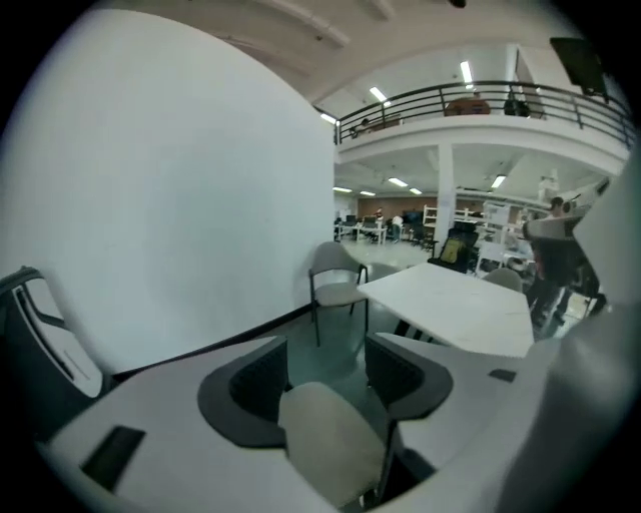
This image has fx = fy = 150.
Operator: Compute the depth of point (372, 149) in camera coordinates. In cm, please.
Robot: 263.3 centimetres
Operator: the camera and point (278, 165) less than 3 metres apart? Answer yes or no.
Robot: Yes
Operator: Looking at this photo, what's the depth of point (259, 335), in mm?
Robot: 1230 millimetres
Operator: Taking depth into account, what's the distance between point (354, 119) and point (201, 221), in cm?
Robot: 440.7 centimetres
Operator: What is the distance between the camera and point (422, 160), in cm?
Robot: 280.3 centimetres
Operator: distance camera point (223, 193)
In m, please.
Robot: 0.856 metres
